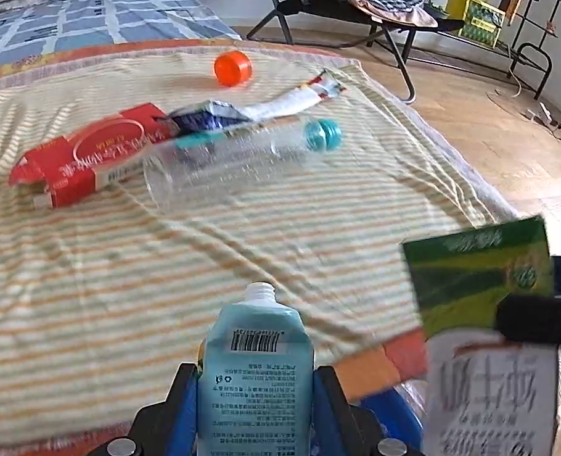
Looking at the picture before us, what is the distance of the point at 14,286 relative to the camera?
20.9cm

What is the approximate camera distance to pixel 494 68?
2.423 m

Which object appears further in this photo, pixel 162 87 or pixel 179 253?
pixel 162 87

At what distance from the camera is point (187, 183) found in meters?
0.274

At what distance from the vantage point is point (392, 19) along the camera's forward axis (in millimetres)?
1027

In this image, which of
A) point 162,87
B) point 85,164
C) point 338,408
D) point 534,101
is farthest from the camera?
point 534,101

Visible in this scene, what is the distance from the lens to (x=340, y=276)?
0.278 meters

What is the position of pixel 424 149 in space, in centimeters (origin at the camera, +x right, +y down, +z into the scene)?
(18.9, -10.7, 47.1)

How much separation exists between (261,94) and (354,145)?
136mm

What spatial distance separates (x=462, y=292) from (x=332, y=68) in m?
0.555

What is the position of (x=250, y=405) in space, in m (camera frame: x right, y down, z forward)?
(-0.008, 0.051, 0.102)

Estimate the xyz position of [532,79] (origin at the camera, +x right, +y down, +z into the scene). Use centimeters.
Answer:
(197.9, -123.7, 234.8)

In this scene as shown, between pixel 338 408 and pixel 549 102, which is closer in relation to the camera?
pixel 338 408

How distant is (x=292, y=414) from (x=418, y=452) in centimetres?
4.3

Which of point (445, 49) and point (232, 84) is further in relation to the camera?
point (445, 49)

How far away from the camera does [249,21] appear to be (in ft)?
6.055

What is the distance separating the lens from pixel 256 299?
11.7cm

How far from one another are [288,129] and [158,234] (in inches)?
5.37

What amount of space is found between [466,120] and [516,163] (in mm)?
296

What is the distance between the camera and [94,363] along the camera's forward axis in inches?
7.57

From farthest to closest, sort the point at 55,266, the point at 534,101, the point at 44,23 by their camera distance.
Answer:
the point at 534,101 → the point at 44,23 → the point at 55,266

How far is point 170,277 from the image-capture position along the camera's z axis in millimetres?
244

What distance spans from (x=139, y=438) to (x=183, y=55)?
0.546 metres
